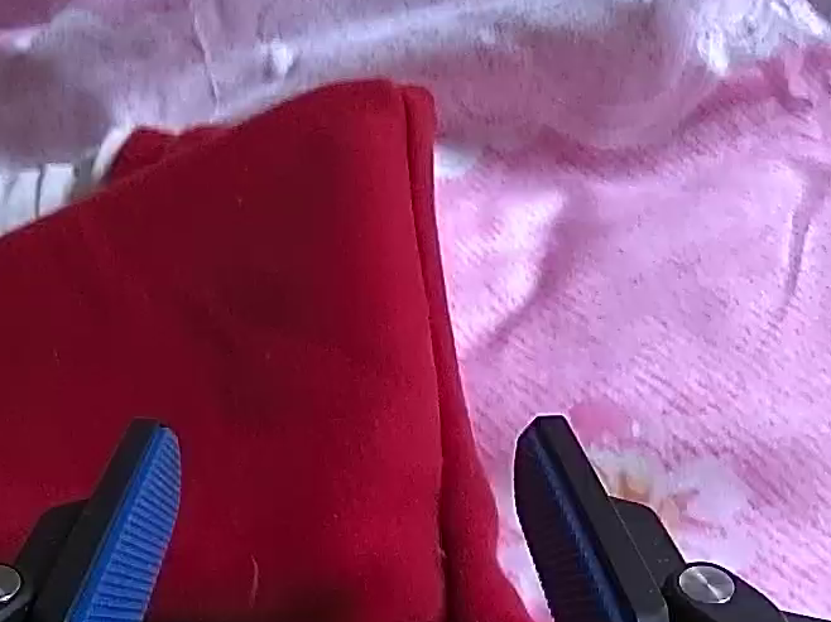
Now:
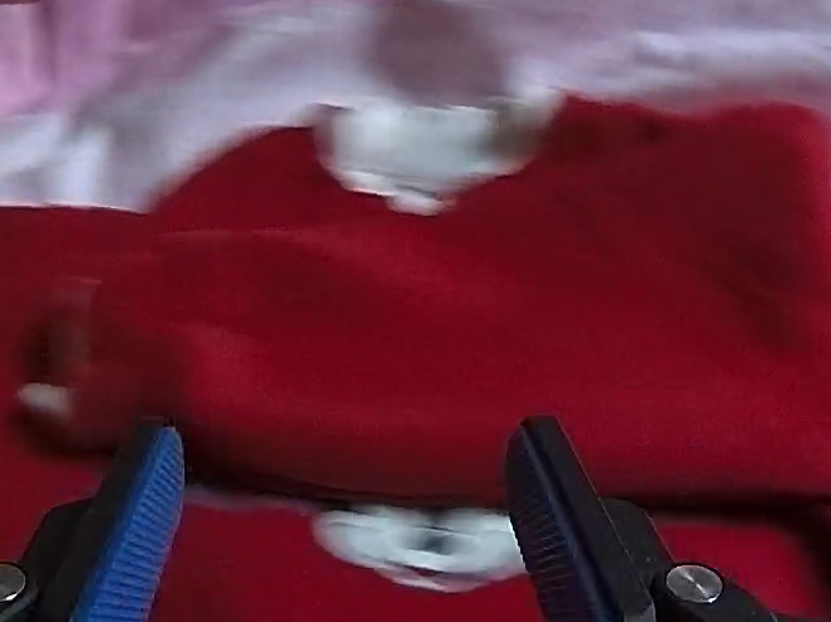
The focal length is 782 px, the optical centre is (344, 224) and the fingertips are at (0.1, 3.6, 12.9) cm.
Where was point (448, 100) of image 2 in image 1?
[51, 159]
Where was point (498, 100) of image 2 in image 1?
[91, 151]
